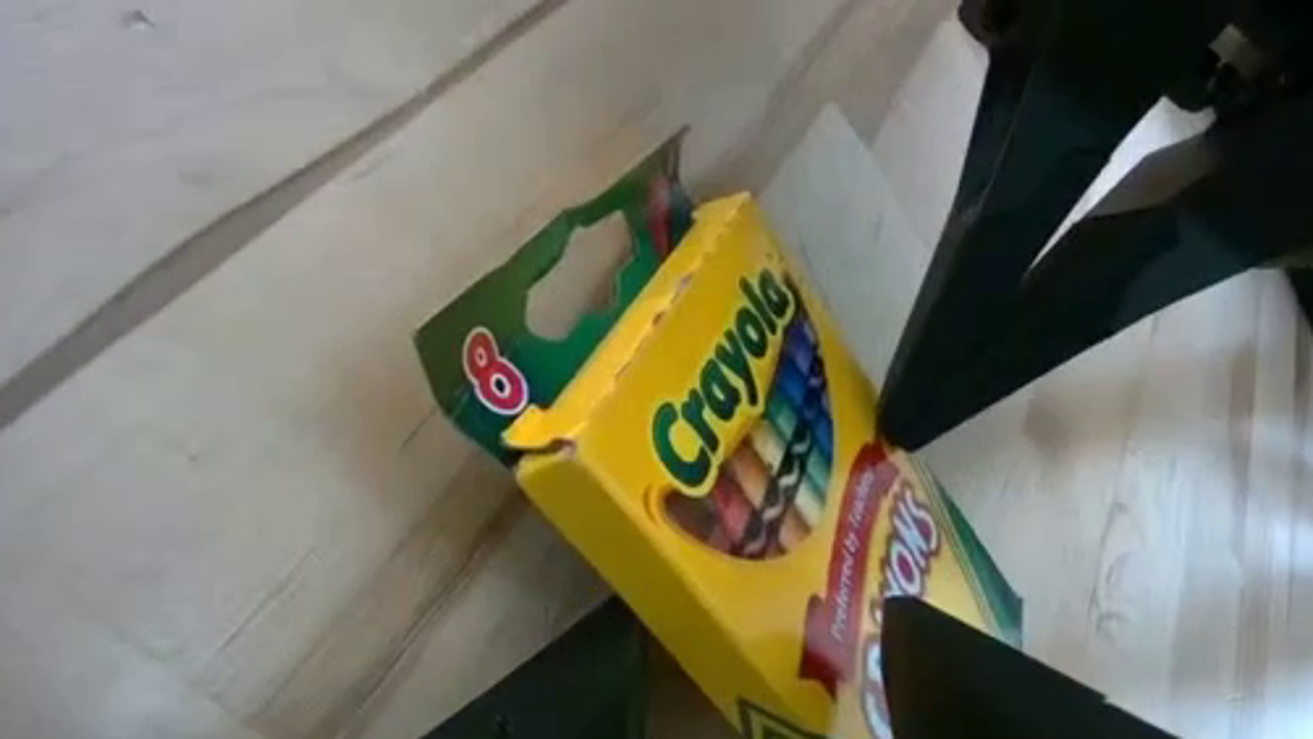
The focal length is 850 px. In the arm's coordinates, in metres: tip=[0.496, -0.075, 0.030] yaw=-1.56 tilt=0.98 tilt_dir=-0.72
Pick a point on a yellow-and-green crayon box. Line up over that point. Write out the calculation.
Yellow-and-green crayon box: at (677, 423)
Where the gripper would land: (767, 627)
Gap right in the picture ≈ -0.020 m
Gap up in the picture ≈ 0.021 m
Picture right, in the arm's axes = (cos(yaw), sin(yaw)) = (cos(-1.56), sin(-1.56)) = (0.011, -1.000)
Picture up, in the arm's axes = (-sin(yaw), cos(yaw)) = (1.000, 0.011)
Move = gap right × picture right + gap up × picture up = -0.020 × (0.011, -1.000) + 0.021 × (1.000, 0.011) = (0.021, 0.020) m
Goal = tip + move = (0.496, -0.075) + (0.021, 0.020) = (0.517, -0.055) m
Distance to move = √(0.021² + 0.020²) = 0.029 m
Already lined up (within 0.02 m)? 0.029 ≥ 0.02, so no
